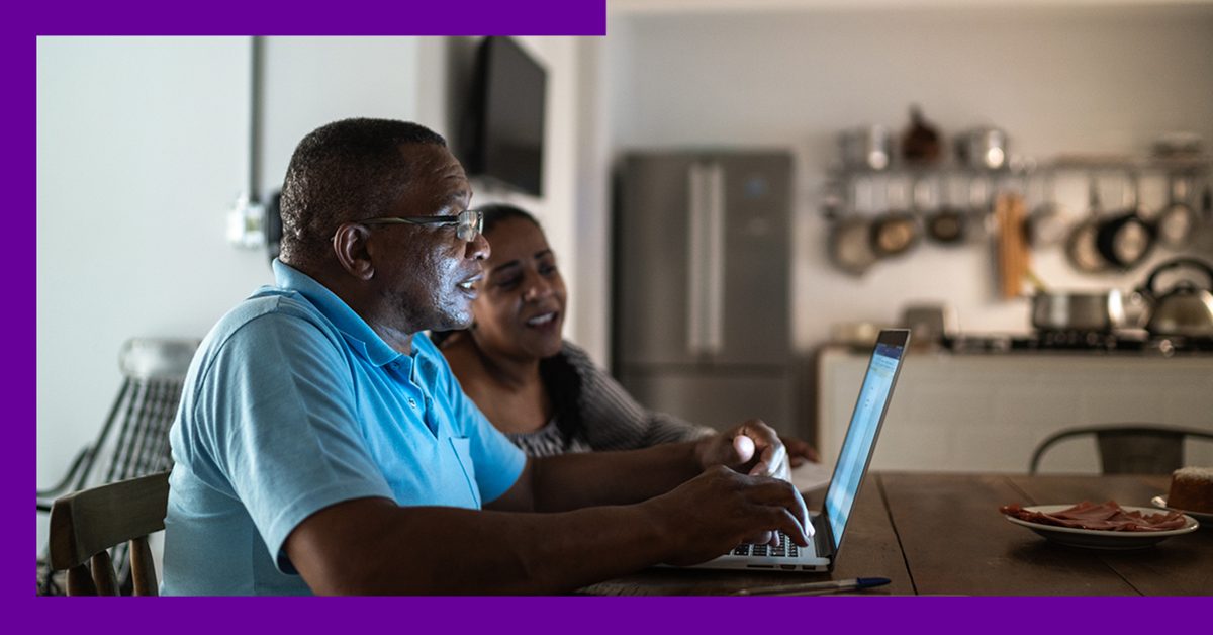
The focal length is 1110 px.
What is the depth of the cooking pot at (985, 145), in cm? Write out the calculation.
Edge pixels: (953, 147), (1009, 147)
Real size: about 25.4 cm
Size in pixels = 1009 - 953 = 56 px
Depth = focal length * real size / size in pixels = 1110 * 25.4 / 56 = 503.5 cm
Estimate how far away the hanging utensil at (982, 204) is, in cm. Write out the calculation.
Edge pixels: (984, 176), (979, 240)
Real size: about 30.2 cm
Size in pixels = sqrt((984 - 979)^2 + (240 - 176)^2) = 64 px
Depth = focal length * real size / size in pixels = 1110 * 30.2 / 64 = 523.8 cm
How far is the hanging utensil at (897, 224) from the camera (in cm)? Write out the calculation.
Edge pixels: (888, 181), (899, 256)
Real size: about 35.5 cm
Size in pixels = sqrt((899 - 888)^2 + (256 - 181)^2) = 76 px
Depth = focal length * real size / size in pixels = 1110 * 35.5 / 76 = 518.5 cm
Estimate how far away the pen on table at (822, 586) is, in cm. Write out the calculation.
Edge pixels: (736, 595), (890, 581)
Real size: about 15.0 cm
Size in pixels = sqrt((890 - 736)^2 + (595 - 581)^2) = 155 px
Depth = focal length * real size / size in pixels = 1110 * 15.0 / 155 = 107.4 cm
